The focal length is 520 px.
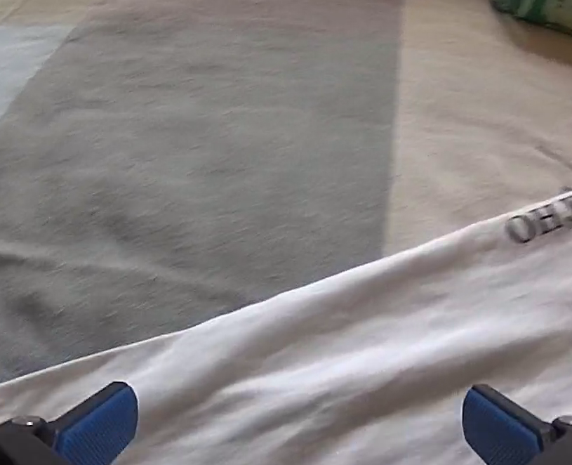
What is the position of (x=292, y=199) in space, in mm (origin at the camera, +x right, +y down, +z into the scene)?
(3, -16, 246)

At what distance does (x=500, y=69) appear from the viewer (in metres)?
0.324

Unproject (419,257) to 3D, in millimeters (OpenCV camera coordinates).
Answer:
(58, 10, 222)

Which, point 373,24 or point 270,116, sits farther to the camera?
point 373,24

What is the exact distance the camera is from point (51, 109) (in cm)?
29.2

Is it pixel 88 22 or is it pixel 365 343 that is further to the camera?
pixel 88 22

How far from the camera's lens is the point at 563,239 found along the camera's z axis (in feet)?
0.772

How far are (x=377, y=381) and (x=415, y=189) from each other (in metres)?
0.105

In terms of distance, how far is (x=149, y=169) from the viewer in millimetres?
259

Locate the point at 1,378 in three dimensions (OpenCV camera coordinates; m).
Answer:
(-0.119, 0.059, 0.189)

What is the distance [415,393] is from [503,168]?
5.56 inches

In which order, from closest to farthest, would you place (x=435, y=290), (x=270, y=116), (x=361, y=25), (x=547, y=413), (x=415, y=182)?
(x=547, y=413), (x=435, y=290), (x=415, y=182), (x=270, y=116), (x=361, y=25)

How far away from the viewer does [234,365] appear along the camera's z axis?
19.3cm

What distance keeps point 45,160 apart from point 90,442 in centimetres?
20.1

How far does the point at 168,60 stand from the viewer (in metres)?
0.321

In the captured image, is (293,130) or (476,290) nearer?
(476,290)

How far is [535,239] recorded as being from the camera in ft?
0.765

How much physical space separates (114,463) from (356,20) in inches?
12.53

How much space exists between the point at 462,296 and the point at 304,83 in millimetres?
160

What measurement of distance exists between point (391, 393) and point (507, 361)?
2.05 inches

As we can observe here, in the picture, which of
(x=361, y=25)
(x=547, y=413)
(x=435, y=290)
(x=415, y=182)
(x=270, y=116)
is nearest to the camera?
(x=547, y=413)

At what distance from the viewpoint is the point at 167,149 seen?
0.268 metres

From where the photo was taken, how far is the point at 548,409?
0.596 ft
